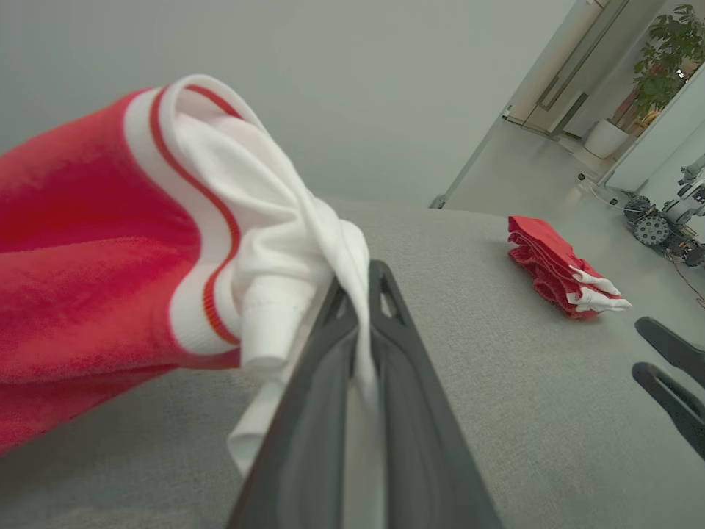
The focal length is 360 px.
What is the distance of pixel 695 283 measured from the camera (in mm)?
2273

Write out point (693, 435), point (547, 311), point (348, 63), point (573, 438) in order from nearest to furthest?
point (693, 435) → point (573, 438) → point (547, 311) → point (348, 63)

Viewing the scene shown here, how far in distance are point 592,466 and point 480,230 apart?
1.013 feet

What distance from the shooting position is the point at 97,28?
405 millimetres

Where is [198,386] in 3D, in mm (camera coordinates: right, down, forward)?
(-83, 67, 196)

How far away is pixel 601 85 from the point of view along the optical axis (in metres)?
3.52

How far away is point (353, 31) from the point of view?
52.7 centimetres

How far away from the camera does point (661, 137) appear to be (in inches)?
104.86

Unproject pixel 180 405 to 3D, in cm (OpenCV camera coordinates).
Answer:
(-8.9, 7.3, 18.6)

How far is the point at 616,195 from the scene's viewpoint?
2886mm

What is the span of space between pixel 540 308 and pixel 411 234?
7.00 inches

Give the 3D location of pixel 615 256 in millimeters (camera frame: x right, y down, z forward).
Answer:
(1550, -44, 2084)

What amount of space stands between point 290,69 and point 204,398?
50.0 centimetres

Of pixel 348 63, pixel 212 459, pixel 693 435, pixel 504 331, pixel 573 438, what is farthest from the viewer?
pixel 348 63

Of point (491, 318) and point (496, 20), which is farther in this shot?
point (496, 20)

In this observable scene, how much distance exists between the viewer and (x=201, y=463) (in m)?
0.17

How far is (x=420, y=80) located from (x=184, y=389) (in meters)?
0.63

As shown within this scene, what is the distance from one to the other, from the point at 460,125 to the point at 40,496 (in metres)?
0.80

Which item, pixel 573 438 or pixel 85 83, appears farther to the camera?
pixel 85 83

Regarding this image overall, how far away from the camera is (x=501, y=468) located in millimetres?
246

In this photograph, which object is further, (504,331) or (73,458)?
(504,331)

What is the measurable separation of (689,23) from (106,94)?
4952mm

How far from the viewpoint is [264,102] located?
0.55 meters
